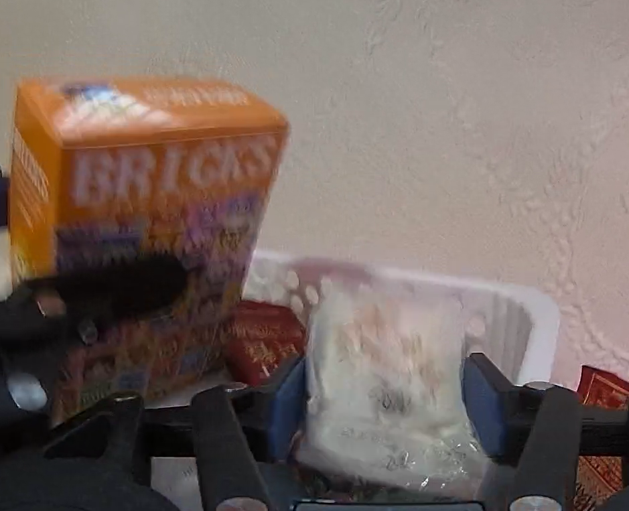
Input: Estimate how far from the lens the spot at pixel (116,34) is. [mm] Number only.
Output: 430
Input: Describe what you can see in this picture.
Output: Black gripper fingers with blue pads are around a clear plastic packet with whitish contents, in front of a white plastic basket. An orange box with colourful pictures stands on the left, and there are dark red packets with gold markings nearby. Behind everything is a pale, textured wall.
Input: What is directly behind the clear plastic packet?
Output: A white plastic basket
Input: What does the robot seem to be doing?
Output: It seems to be picking up or putting down a clear plastic packet at a white basket.
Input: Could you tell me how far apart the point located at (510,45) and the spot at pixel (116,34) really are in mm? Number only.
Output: 361
